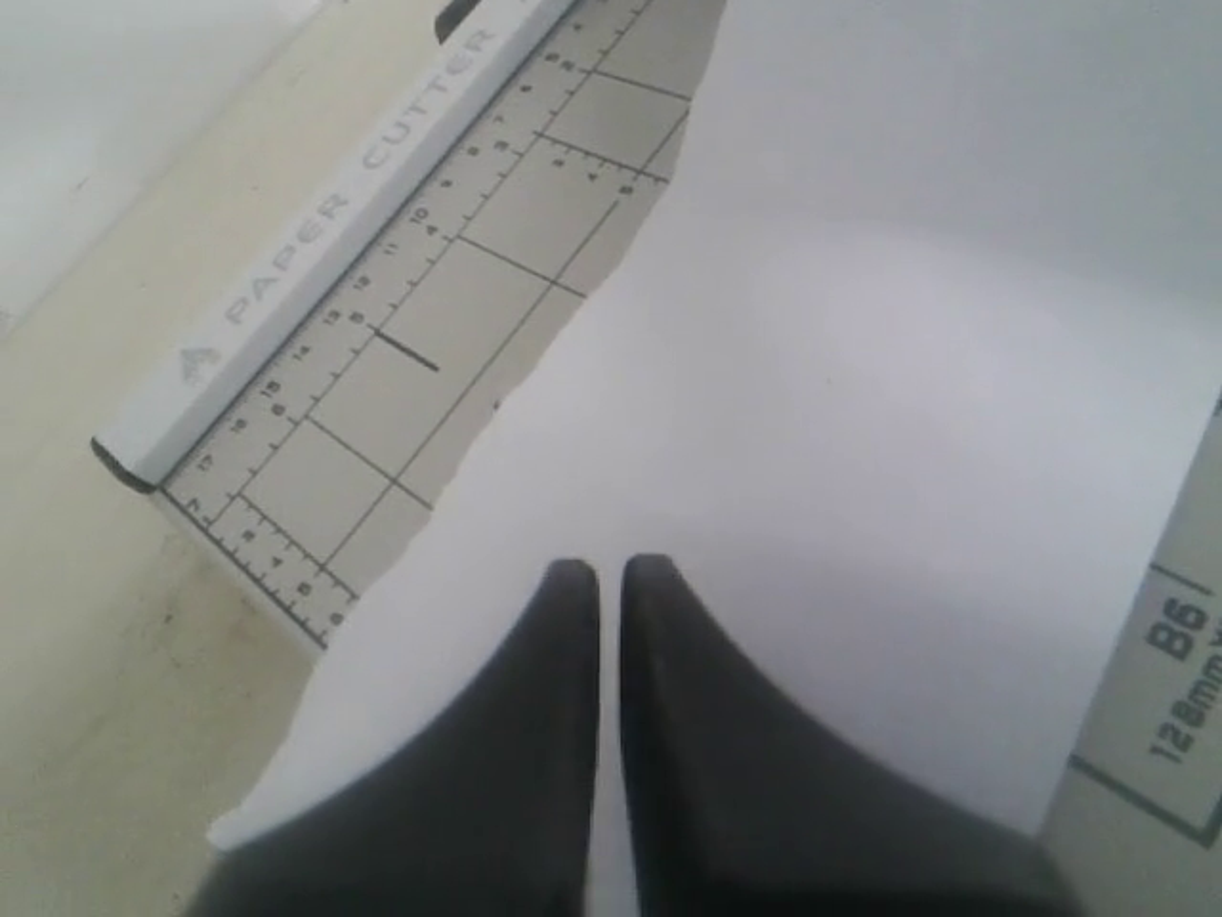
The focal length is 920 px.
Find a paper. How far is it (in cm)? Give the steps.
Location: (884, 377)
Edges: (556, 343), (1096, 681)
Size in the image = sqrt((1096 - 556)^2 + (681 - 343)^2) = 637 px
True size: about 9.6 cm
Depth = focal length * true size / size in the image = 920 * 9.6 / 637 = 13.9 cm
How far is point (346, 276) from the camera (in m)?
0.208
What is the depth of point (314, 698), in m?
0.151
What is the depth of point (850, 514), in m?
0.129
